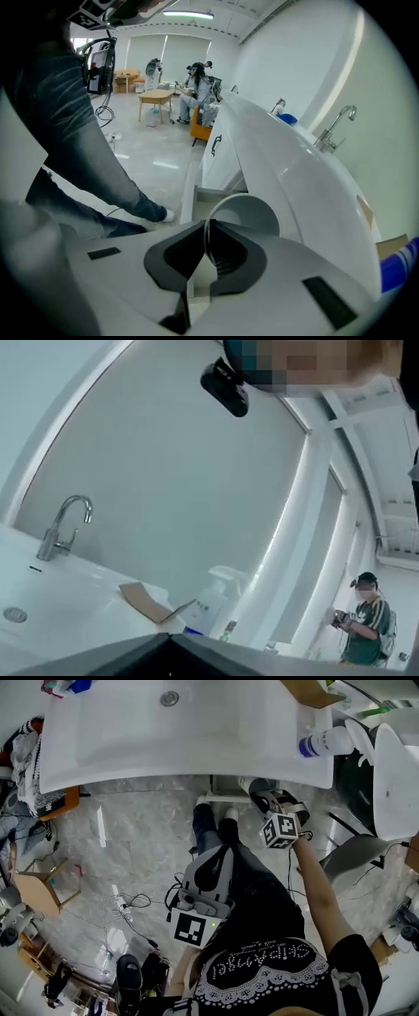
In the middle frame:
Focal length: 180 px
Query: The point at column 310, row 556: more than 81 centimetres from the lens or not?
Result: yes
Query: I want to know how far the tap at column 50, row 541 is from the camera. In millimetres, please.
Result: That's 445 millimetres.
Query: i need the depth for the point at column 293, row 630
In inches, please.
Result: It's 67.6 inches away.
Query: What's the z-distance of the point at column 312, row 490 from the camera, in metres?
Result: Looks like 1.493 metres.
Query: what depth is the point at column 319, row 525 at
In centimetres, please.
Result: That's 190.7 centimetres.
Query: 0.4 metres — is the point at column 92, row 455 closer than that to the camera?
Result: no
